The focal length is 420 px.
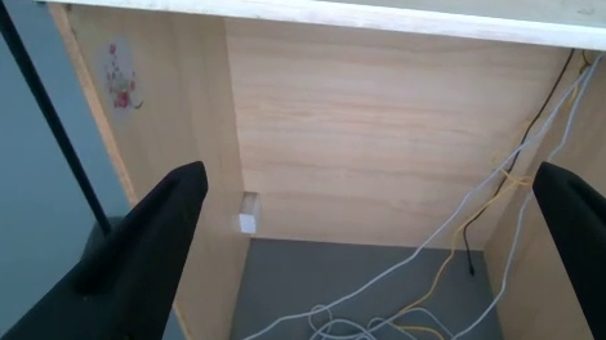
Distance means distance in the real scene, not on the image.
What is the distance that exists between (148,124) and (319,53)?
1.470 ft

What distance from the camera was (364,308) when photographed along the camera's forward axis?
1153 millimetres

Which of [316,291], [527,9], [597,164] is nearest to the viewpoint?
[527,9]

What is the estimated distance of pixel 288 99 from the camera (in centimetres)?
97.3

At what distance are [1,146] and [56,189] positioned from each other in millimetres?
175

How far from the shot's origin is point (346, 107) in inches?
38.39

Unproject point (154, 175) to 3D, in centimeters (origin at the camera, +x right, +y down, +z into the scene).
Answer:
(-18.9, 0.9, 57.3)

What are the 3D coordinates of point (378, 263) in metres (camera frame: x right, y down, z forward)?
(0.222, 0.276, 1.242)

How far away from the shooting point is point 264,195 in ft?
3.879

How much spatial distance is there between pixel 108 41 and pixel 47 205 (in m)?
1.018

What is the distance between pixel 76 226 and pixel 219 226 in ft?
1.925

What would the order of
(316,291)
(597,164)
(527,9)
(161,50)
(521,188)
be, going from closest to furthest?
(527,9), (161,50), (597,164), (521,188), (316,291)

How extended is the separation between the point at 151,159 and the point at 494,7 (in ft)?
1.384

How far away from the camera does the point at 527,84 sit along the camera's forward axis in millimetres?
898

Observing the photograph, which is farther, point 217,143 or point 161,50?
point 217,143

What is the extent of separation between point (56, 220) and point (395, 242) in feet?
3.204

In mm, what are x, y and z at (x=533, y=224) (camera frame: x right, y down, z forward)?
(554, 132, 991)

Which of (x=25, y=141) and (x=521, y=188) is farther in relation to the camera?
(x=25, y=141)

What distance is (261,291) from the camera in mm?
1187

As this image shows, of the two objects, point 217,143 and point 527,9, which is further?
point 217,143

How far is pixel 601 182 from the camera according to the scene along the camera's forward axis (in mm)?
770

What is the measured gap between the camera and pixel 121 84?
1.558ft

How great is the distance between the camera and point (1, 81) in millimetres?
1276
